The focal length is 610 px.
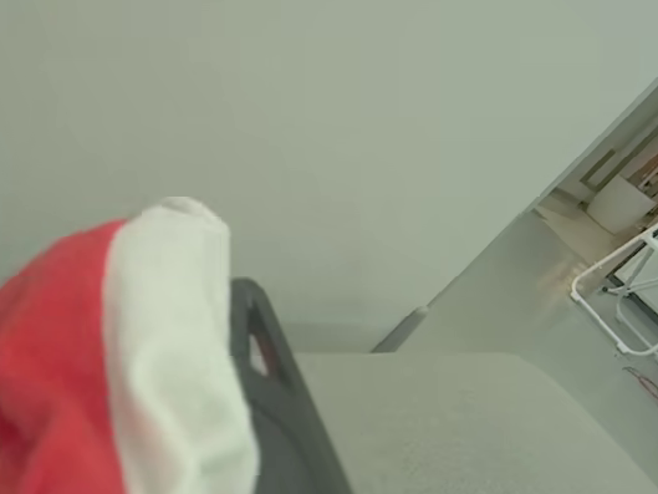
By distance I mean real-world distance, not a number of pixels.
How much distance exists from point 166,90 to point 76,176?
0.12 m

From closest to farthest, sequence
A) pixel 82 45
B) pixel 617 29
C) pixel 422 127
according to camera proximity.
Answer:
pixel 82 45 < pixel 422 127 < pixel 617 29

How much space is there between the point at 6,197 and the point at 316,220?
417 millimetres

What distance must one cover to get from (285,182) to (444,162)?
26.7cm

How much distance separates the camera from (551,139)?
1.02 m

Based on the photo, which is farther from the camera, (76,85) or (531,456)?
(531,456)

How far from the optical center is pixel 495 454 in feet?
2.17

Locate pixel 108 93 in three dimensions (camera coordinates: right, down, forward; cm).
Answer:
(-19.7, -13.9, 52.4)

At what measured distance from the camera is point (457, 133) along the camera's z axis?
87.4 centimetres

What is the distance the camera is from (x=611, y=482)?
2.579 feet

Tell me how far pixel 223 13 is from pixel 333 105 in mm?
197

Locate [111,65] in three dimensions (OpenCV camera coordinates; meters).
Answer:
(-0.188, -0.159, 0.507)

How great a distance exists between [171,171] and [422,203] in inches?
17.37

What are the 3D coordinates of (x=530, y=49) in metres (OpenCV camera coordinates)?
(0.247, -0.247, 0.824)

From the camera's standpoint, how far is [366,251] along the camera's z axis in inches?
37.92

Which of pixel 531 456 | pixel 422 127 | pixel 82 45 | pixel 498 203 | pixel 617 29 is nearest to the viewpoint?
pixel 82 45

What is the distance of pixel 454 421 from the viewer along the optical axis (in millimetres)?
666

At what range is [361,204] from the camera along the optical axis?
2.849 feet

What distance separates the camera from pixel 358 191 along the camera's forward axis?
33.20 inches

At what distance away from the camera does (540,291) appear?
2.96m

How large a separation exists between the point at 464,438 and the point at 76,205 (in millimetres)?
457

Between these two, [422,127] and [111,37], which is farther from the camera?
[422,127]

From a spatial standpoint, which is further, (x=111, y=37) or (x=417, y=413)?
(x=417, y=413)
